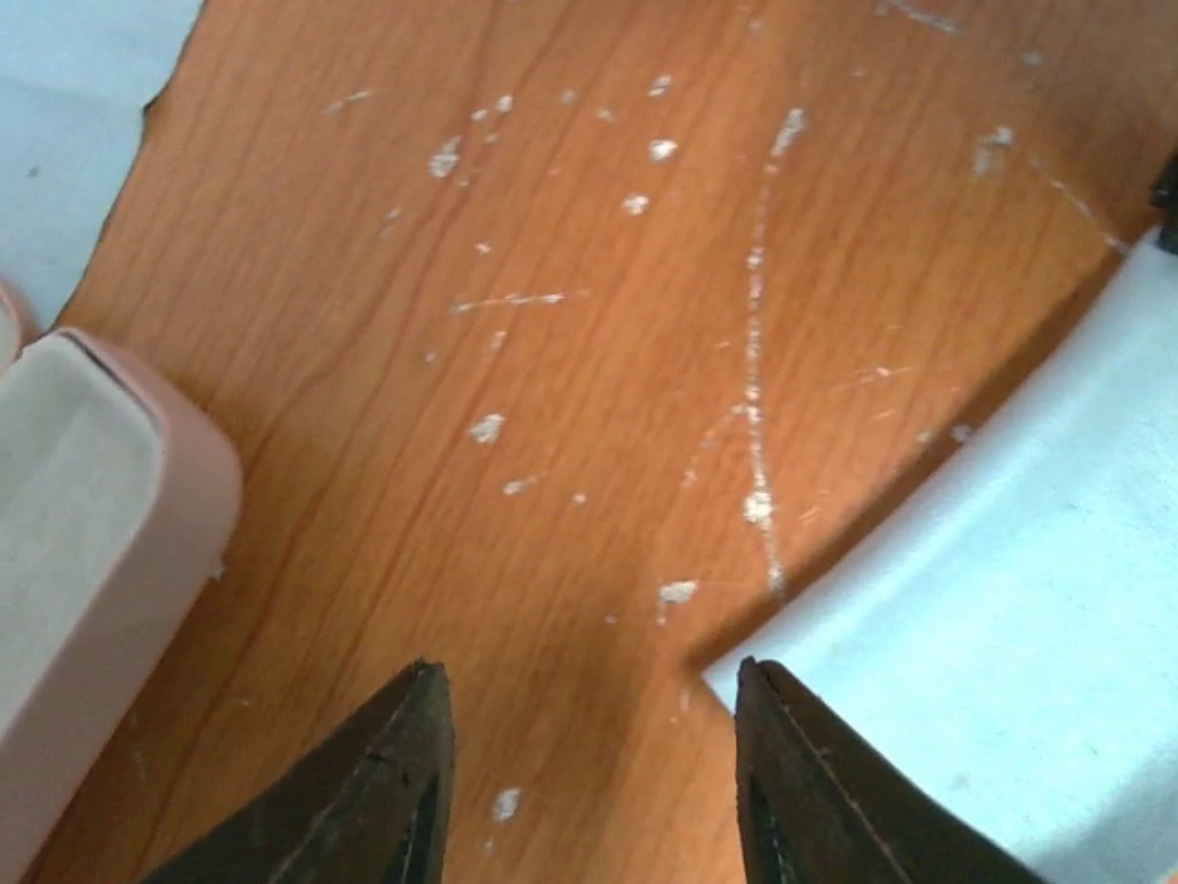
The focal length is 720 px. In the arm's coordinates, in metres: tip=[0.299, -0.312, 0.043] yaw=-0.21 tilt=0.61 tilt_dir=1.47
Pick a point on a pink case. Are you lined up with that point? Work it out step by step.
Pink case: pixel (59, 732)
Where the gripper would land if it went straight down: (608, 671)
Gap right in the image ≈ -0.075 m
Gap up in the image ≈ -0.005 m
Image right, in the arm's axes = (cos(yaw), sin(yaw)) = (cos(-0.21), sin(-0.21)) = (0.978, -0.208)
Image up, in the arm's axes = (-sin(yaw), cos(yaw)) = (0.208, 0.978)
Move = gap right × image right + gap up × image up = -0.075 × (0.978, -0.208) + (-0.005) × (0.208, 0.978) = (-0.074, 0.011) m
New position = tip + move = (0.299, -0.312) + (-0.074, 0.011) = (0.225, -0.301) m
Length of the move = √((-0.074)² + 0.011²) = 0.075 m
Lined up (within 0.02 m)? 0.075 ≥ 0.02, so no
